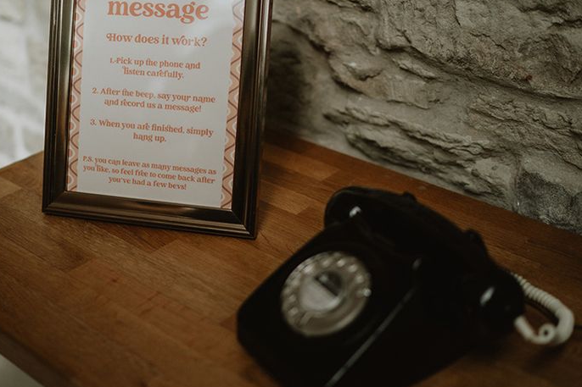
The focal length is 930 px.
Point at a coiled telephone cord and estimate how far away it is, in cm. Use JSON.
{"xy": [548, 306], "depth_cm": 69.9}
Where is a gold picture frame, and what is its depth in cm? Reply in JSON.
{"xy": [177, 72], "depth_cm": 77.0}
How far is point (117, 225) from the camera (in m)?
0.794
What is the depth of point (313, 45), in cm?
94.0
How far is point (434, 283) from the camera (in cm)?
63.5
